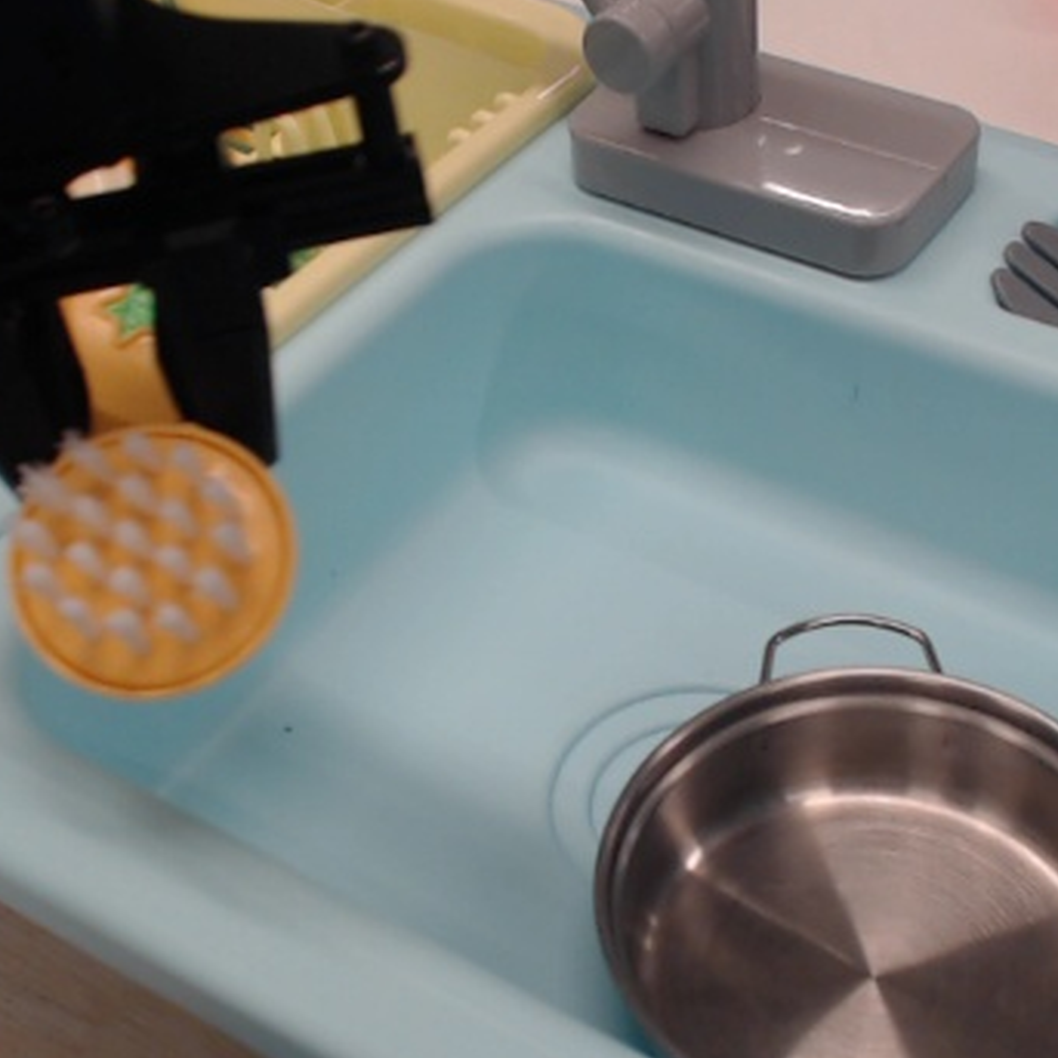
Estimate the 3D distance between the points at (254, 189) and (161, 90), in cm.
2.0
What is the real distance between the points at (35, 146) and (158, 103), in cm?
1.8
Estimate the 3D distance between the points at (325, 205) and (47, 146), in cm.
4.0
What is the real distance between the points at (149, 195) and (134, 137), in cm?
2.2
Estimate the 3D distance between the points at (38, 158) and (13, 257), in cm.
2.2
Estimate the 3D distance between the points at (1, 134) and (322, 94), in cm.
4.2
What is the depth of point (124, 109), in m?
0.25
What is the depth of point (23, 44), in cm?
23.5
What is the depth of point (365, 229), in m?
0.28
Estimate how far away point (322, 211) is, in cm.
27.2
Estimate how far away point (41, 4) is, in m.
0.23
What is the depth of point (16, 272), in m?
0.27
